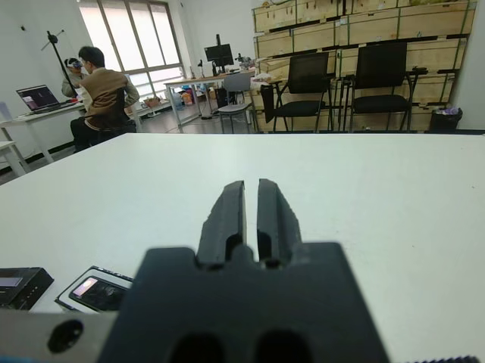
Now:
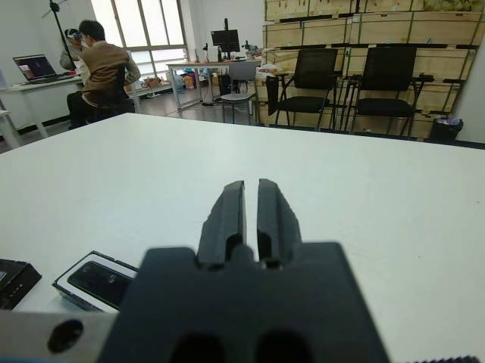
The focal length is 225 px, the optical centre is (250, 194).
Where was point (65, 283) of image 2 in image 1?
[67, 299]
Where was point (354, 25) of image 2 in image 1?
[342, 27]
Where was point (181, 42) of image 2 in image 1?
[177, 61]
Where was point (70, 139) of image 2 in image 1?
[73, 162]
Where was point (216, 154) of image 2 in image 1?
[212, 164]
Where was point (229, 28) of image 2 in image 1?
[222, 43]
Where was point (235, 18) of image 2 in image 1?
[227, 33]
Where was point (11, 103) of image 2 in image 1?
[17, 133]
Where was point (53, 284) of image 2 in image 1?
[55, 300]
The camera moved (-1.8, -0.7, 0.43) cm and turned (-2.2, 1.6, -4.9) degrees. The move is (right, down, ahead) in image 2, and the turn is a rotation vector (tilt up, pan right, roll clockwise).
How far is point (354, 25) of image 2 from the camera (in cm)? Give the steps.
Match in image 1: (342, 27)
Lens distortion: small
With the camera's turn undone = (342, 27) rotated by (2.2, -1.6, 4.9) degrees = (352, 24)
Disparity in x = 352 - 354 = -2 px, too small to triangulate
Estimated depth: about 212.3 cm
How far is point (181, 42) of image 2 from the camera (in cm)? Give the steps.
Match in image 1: (177, 61)
Lens distortion: small
With the camera's turn undone = (177, 61) rotated by (2.2, -1.6, 4.9) degrees = (181, 42)
Disparity in x = 181 - 181 = 0 px, too small to triangulate
Estimated depth: about 506.6 cm
